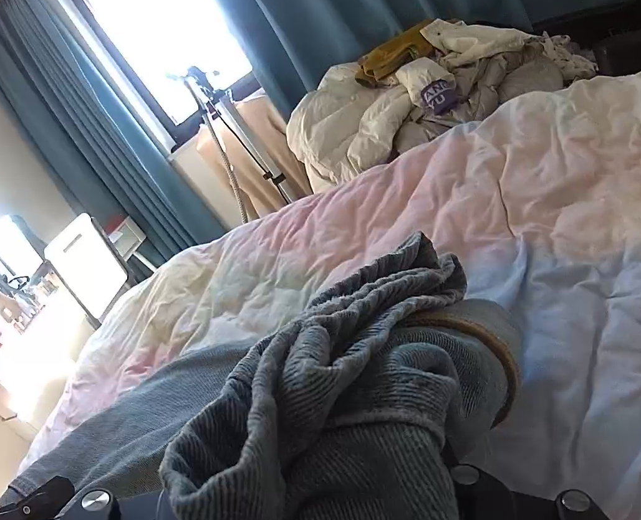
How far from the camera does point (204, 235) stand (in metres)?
1.898

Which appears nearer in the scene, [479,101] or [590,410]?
[590,410]

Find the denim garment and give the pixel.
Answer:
(361,319)

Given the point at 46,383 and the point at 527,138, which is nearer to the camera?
the point at 527,138

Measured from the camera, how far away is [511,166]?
1.351 ft

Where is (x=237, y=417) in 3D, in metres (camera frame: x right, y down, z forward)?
(-0.019, 0.035, 0.079)

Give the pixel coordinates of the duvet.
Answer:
(636, 255)

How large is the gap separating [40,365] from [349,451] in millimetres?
1588

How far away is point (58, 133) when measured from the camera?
165.0cm

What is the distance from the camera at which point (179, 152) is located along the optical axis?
5.725 ft

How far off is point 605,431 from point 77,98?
214.8 cm

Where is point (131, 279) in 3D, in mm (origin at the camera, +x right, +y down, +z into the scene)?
(-819, 67, 1519)

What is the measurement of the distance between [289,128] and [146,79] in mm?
1009

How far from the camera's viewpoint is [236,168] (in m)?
1.488

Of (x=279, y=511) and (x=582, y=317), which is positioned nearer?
(x=279, y=511)

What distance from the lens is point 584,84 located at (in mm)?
438

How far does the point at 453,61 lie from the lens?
907mm

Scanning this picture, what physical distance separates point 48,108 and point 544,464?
235.2cm

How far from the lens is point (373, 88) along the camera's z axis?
45.50 inches
